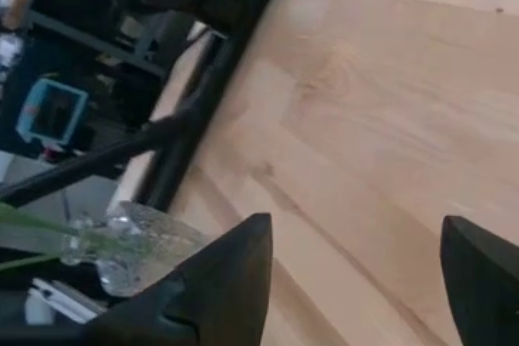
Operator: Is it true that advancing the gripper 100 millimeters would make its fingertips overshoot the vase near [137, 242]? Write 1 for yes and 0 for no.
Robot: 0
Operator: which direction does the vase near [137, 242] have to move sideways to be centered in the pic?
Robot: Right
